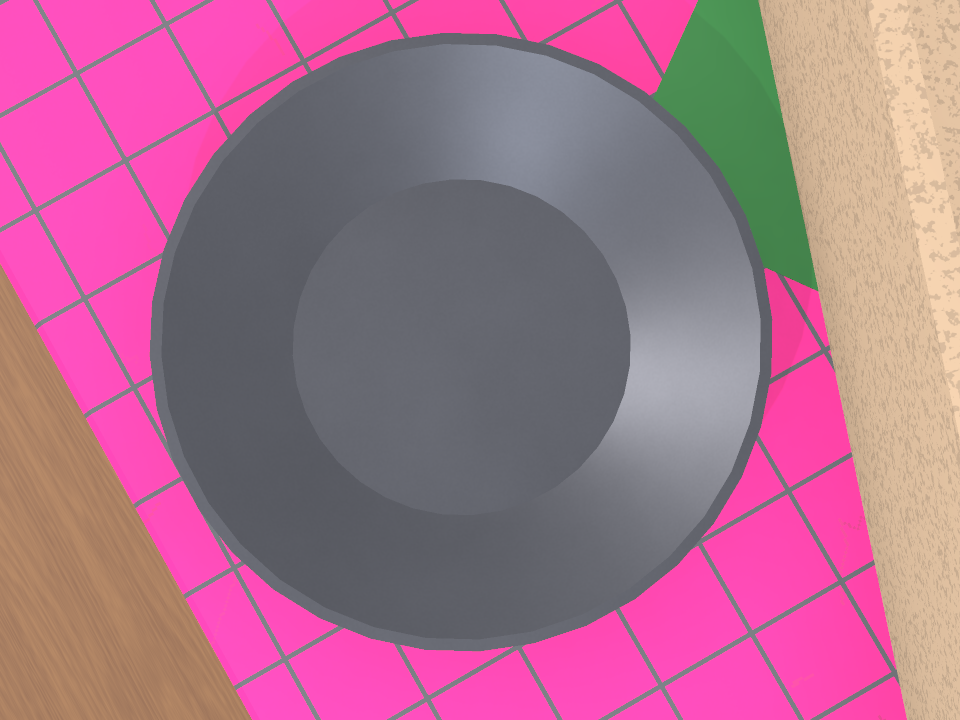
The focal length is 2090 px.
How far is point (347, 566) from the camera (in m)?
0.54
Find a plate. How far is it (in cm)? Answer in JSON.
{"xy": [461, 342], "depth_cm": 55.4}
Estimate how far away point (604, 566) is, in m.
0.53
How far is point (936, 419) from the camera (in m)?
0.45
